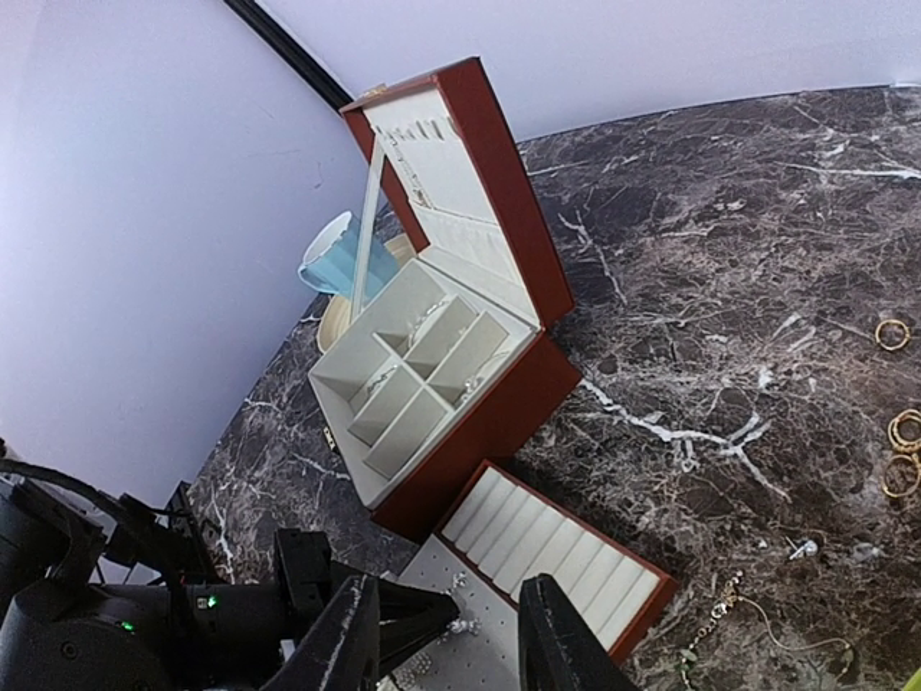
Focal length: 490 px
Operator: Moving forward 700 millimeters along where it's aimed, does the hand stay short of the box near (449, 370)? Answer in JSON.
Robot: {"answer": false}
